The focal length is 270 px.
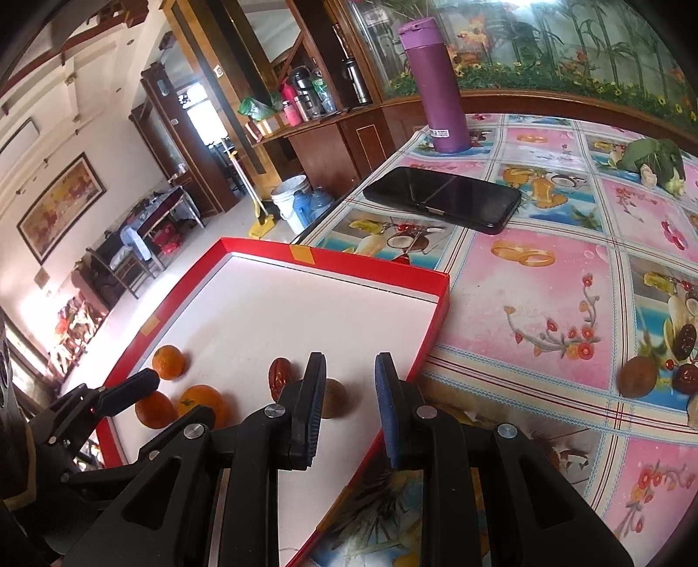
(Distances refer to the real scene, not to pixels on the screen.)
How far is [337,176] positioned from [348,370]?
1521 millimetres

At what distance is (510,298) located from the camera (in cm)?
15.8

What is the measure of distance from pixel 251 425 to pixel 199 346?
18.0 cm

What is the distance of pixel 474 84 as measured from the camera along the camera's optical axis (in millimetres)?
814

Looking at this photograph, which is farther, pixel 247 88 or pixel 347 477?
pixel 247 88

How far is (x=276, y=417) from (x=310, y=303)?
13.7 cm

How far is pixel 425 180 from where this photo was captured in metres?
0.277

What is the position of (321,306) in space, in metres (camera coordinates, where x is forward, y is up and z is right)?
(0.202, -0.011, -0.019)

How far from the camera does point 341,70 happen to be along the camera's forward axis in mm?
1110

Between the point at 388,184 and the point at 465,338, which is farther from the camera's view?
the point at 388,184

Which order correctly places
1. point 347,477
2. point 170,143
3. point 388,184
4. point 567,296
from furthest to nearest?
point 170,143, point 388,184, point 567,296, point 347,477

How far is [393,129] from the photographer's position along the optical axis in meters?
1.205

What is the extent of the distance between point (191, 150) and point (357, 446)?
12.470ft

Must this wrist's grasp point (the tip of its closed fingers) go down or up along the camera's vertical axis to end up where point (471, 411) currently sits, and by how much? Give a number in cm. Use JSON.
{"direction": "down", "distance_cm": 2.7}

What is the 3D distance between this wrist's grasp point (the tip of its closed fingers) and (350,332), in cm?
5.0

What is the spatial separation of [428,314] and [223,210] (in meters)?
3.740

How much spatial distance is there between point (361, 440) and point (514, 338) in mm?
107

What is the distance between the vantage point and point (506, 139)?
0.330 metres

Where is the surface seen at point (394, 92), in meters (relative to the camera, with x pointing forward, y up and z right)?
(1.075, 1.008, 0.240)

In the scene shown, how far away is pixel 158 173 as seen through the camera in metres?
3.547

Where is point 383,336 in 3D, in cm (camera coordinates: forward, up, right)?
(16.8, -2.9, 2.3)

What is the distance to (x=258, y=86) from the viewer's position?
1.512 metres

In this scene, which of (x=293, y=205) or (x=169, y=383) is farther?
(x=293, y=205)

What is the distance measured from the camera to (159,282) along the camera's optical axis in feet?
8.488

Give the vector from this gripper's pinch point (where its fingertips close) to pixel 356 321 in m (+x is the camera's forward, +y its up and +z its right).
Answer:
(0.054, 0.016, 0.006)

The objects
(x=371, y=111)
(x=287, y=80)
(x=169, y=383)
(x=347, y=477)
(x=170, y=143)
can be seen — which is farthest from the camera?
(x=170, y=143)

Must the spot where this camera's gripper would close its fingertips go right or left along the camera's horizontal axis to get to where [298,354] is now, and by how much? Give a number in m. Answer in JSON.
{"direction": "left", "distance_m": 0.034}
